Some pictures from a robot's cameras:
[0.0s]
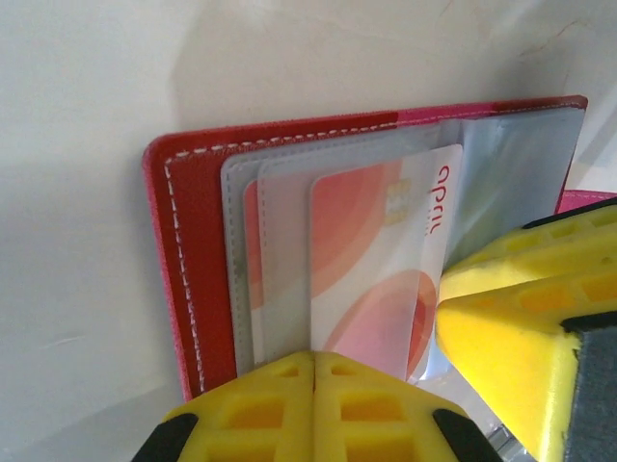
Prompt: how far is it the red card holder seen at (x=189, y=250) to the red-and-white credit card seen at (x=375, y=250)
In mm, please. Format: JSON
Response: {"answer_mm": 48}

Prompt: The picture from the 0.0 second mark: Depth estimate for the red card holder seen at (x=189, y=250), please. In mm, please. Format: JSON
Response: {"answer_mm": 68}

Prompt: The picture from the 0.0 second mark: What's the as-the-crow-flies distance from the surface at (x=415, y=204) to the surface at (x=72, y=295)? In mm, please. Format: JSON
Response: {"answer_mm": 80}

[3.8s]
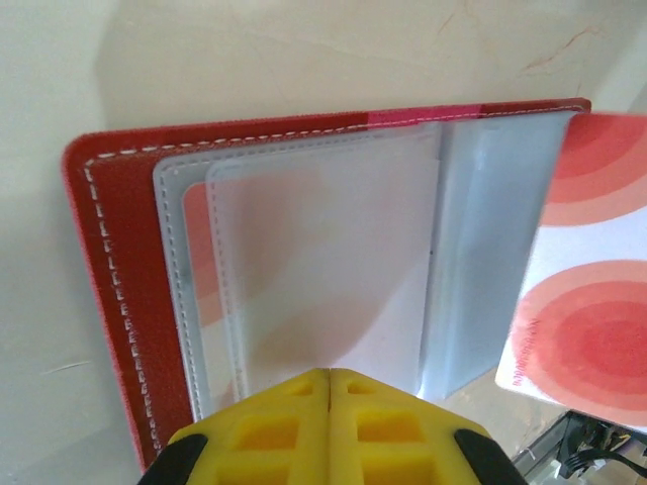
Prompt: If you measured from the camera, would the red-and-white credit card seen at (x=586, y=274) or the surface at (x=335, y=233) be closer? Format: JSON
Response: {"answer": "surface at (x=335, y=233)"}

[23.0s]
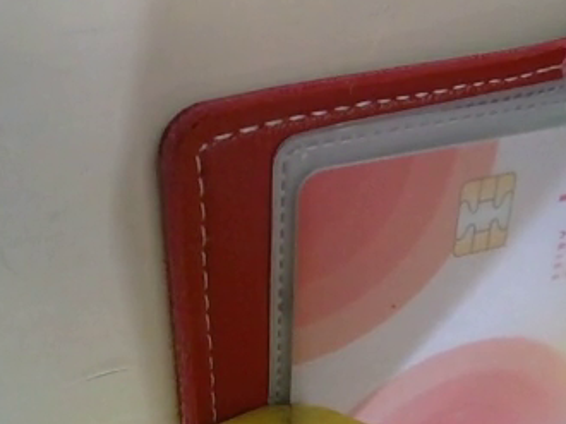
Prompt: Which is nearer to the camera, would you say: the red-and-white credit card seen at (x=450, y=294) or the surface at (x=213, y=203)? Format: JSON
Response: {"answer": "surface at (x=213, y=203)"}

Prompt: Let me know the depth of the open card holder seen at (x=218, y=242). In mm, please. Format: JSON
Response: {"answer_mm": 73}

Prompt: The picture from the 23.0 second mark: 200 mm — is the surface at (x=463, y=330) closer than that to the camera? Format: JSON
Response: {"answer": true}

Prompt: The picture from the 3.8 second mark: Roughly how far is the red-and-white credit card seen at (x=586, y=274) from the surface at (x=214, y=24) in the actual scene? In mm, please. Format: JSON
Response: {"answer_mm": 111}

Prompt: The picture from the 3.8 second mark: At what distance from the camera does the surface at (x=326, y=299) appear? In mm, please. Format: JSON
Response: {"answer_mm": 93}

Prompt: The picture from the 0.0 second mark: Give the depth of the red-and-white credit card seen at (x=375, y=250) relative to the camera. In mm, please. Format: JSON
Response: {"answer_mm": 96}

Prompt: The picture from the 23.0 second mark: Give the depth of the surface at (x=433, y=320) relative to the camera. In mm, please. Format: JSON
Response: {"answer_mm": 95}

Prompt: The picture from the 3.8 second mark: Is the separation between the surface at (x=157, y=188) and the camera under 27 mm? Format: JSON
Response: {"answer": false}

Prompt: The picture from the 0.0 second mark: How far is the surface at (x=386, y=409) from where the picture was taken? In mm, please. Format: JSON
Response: {"answer_mm": 72}

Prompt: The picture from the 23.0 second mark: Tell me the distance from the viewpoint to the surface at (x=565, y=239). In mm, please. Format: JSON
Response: {"answer_mm": 101}

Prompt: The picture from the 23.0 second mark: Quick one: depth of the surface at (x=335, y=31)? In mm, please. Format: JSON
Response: {"answer_mm": 75}

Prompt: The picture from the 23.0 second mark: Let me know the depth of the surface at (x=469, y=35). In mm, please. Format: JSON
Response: {"answer_mm": 89}

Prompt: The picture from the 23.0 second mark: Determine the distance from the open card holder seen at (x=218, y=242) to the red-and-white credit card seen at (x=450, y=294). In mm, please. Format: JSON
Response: {"answer_mm": 37}

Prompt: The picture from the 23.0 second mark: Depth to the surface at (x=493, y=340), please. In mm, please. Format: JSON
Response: {"answer_mm": 103}

